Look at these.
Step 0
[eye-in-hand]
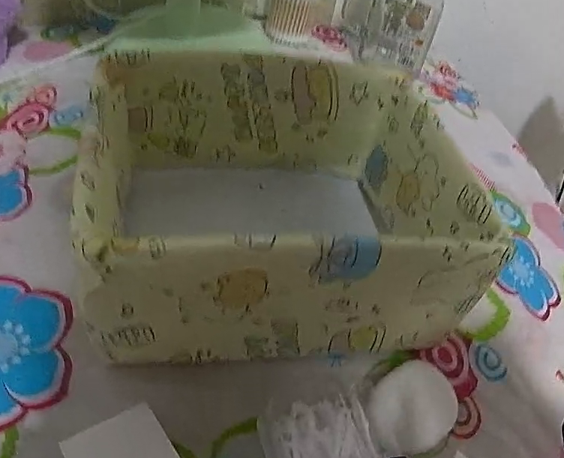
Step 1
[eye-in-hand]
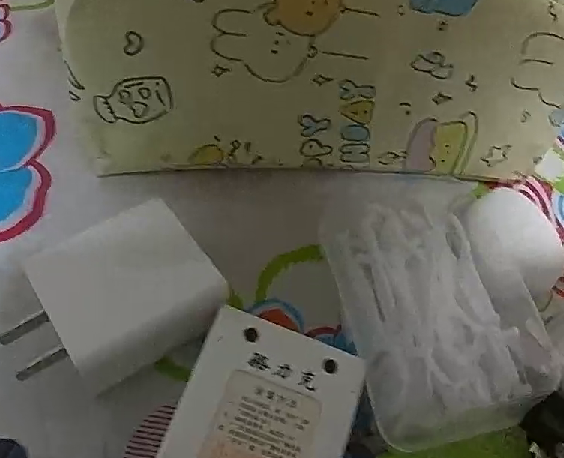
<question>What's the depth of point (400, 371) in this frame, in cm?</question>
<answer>12.3</answer>
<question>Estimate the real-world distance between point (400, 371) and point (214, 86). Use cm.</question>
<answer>9.9</answer>
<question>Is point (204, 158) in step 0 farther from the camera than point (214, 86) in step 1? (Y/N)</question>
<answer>Y.</answer>
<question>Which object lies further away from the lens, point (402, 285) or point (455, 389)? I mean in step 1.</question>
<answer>point (402, 285)</answer>
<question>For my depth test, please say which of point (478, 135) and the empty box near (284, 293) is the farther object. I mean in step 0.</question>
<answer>point (478, 135)</answer>
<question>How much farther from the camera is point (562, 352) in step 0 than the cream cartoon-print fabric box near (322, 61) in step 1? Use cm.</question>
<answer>16.8</answer>
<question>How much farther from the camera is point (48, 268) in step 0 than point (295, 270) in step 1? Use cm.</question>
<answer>9.6</answer>
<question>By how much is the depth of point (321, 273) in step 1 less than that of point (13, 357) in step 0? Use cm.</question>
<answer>4.8</answer>
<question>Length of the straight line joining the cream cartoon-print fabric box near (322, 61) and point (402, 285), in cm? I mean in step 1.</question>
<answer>7.3</answer>
